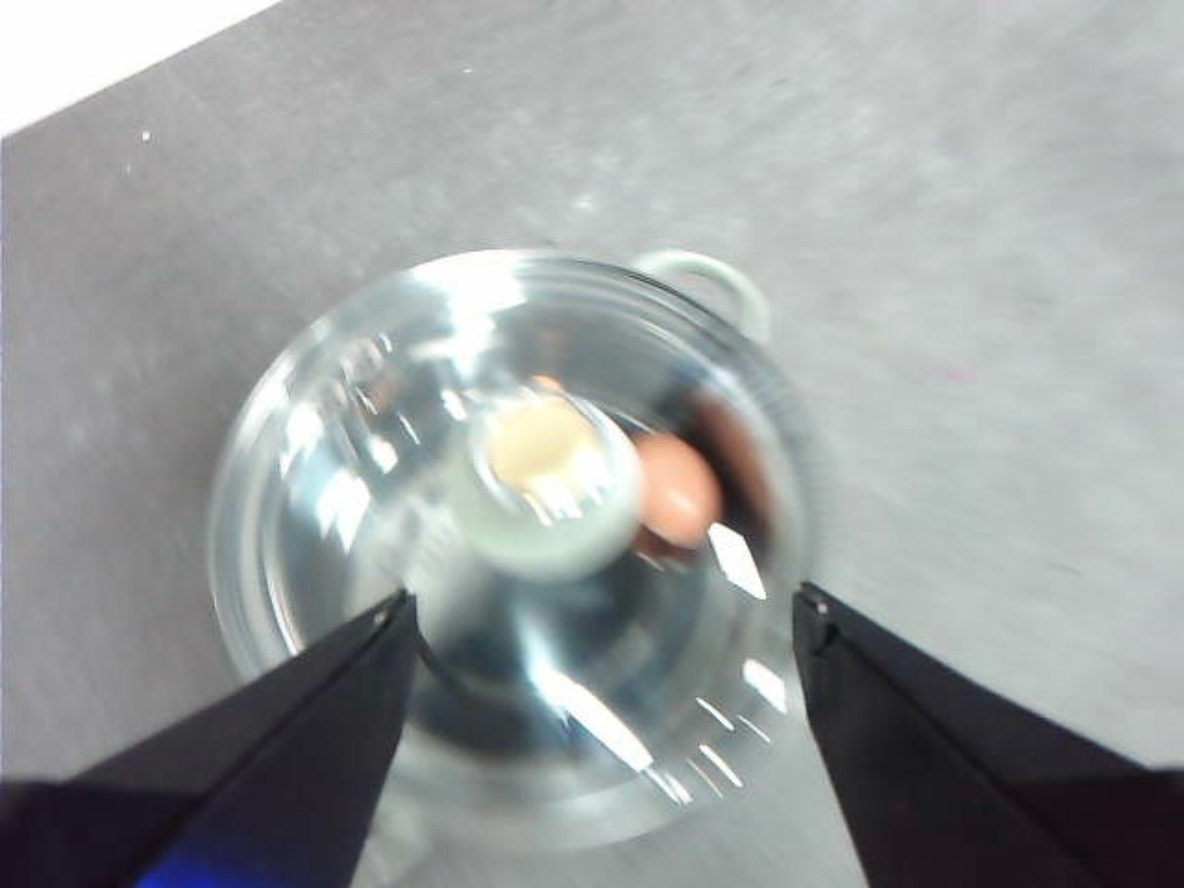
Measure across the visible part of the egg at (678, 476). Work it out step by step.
Physical size ≈ 5.6 cm
Edges: (674, 435), (685, 547)
Size in pixels = √((685 - 674)² + (547 - 435)²) = 113 px
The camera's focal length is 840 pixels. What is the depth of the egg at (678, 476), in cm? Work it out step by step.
Distance from the camera = focal length × physical size / size in pixels = 840 × 5.6 / 113 = 41.6 cm
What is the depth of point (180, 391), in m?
0.491
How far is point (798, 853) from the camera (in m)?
0.415
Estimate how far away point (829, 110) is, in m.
0.619
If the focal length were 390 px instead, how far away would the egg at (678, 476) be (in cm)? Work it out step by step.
Distance from the camera = focal length × physical size / size in pixels = 390 × 5.6 / 113 = 19.3 cm
